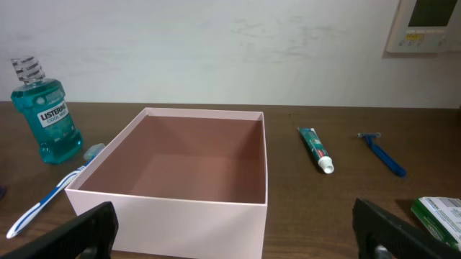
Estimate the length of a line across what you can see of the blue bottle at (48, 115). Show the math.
Actual size ≈ 17.5 cm
Opposite edges: (19, 58), (70, 157)
Apparent size = √((70 − 19)² + (157 − 58)²) = 111 px
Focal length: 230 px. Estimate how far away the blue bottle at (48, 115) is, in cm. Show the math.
Depth = focal length × actual size ÷ apparent size = 230 × 17.5 ÷ 111 = 36.3 cm
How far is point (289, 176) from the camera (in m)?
0.375
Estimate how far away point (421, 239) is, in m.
0.062
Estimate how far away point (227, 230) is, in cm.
22.3
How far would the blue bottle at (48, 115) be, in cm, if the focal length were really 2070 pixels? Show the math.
Depth = focal length × actual size ÷ apparent size = 2070 × 17.5 ÷ 111 = 326.4 cm
